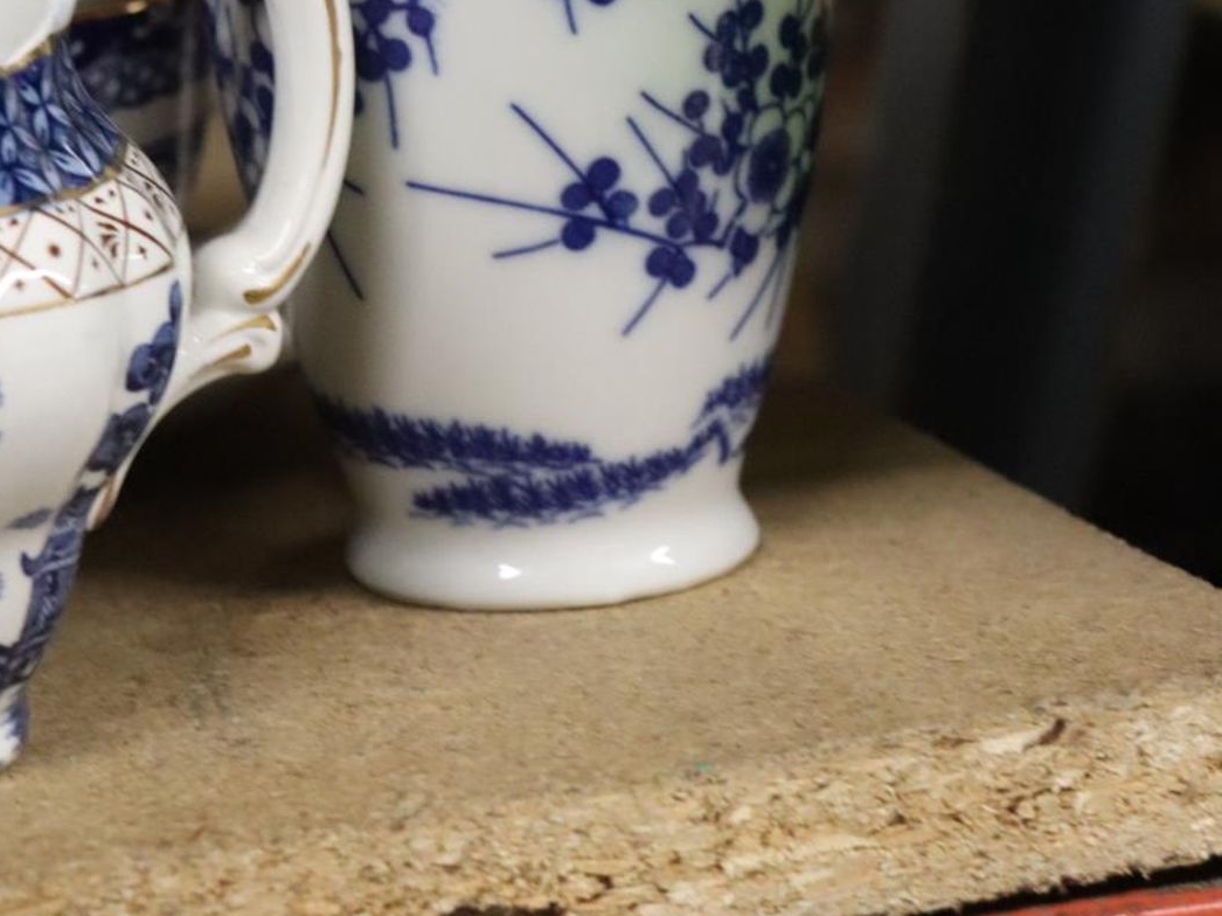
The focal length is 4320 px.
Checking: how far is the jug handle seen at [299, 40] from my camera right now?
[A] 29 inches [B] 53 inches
A
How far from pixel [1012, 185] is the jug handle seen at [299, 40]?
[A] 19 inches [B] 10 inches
B
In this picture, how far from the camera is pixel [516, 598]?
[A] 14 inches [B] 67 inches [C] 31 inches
C
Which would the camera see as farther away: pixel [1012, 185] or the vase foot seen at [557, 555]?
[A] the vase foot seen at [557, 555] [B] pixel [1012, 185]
B
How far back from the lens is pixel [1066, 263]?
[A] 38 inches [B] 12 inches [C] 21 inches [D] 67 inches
A
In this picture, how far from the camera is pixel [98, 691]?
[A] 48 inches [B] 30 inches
B
